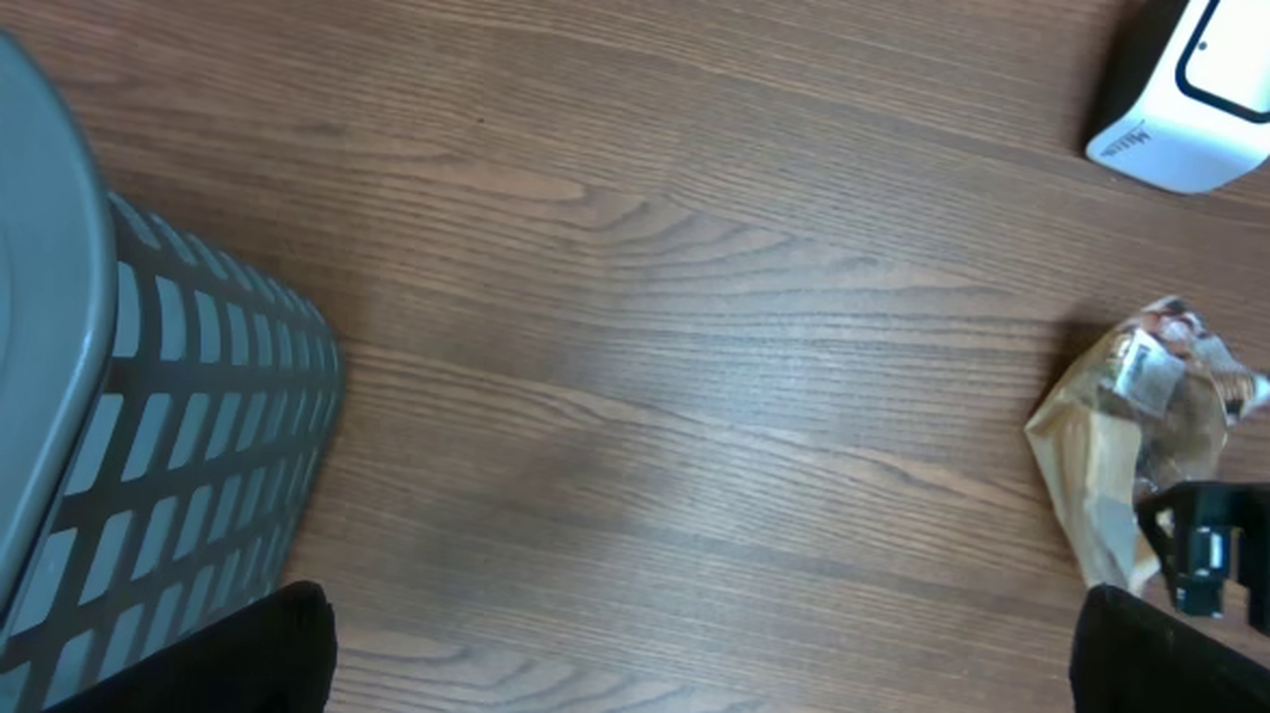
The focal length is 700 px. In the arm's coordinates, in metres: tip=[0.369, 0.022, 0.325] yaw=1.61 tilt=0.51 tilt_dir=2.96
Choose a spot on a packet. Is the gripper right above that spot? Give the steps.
Packet: pixel (1145, 405)
Where the gripper would land: (626, 452)
Error right in the image ≈ 0.300 m
Error up in the image ≈ 0.032 m
Image right, in the arm's axes = (cos(yaw), sin(yaw)) = (cos(1.61), sin(1.61)) = (-0.039, 0.999)
Image up, in the arm's axes = (-sin(yaw), cos(yaw)) = (-0.999, -0.039)
Move = error right × image right + error up × image up = 0.300 × (-0.039, 0.999) + 0.032 × (-0.999, -0.039) = (-0.044, 0.298) m
Goal = tip + move = (0.369, 0.022) + (-0.044, 0.298) = (0.325, 0.320) m
Distance to move = √((-0.044)² + 0.298²) = 0.301 m
Lined up (within 0.02 m)? 0.301 ≥ 0.02, so no
